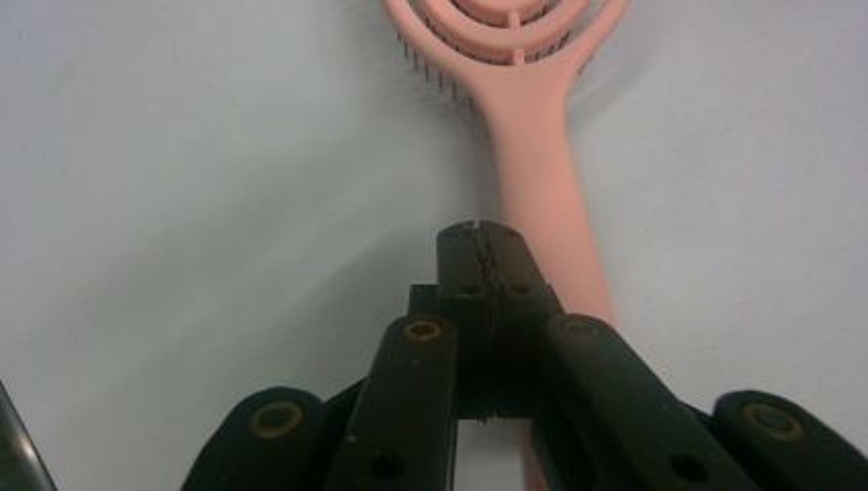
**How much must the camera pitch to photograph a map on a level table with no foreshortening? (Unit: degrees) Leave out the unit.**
9

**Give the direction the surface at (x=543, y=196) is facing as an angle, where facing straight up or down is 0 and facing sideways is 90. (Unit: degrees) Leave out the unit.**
6

